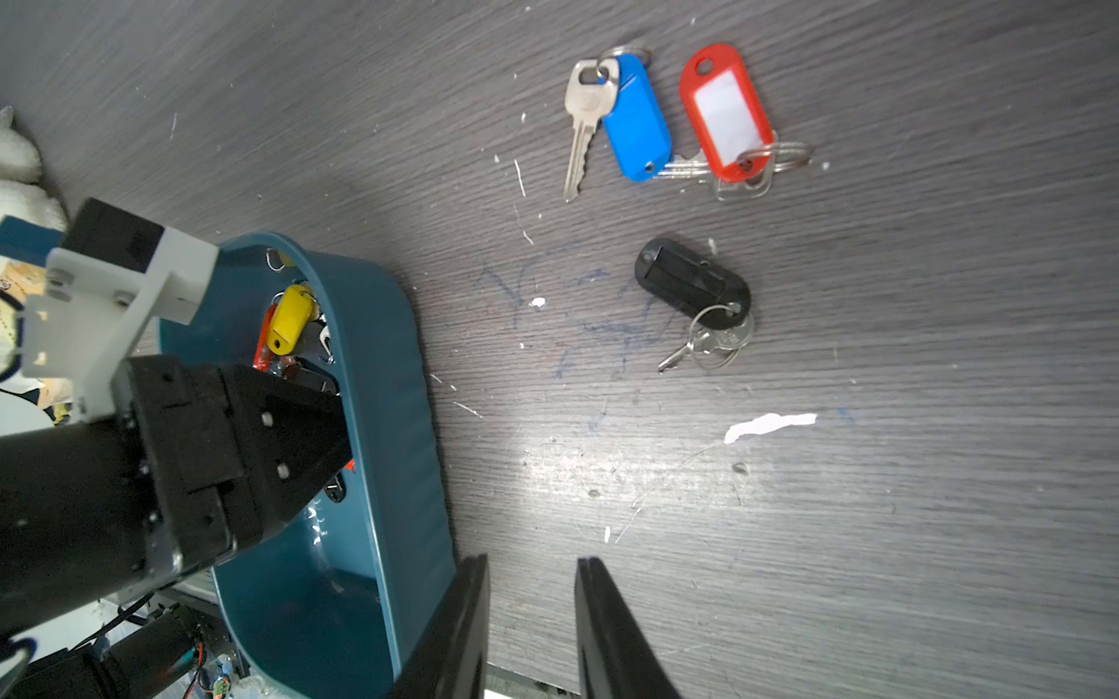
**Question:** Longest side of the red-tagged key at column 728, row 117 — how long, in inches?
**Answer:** 2.0 inches.

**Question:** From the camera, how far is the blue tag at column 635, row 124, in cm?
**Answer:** 15.9 centimetres.

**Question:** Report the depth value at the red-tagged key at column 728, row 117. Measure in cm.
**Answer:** 14.5 centimetres.

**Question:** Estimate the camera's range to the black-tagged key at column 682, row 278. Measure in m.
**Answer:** 0.164 metres.

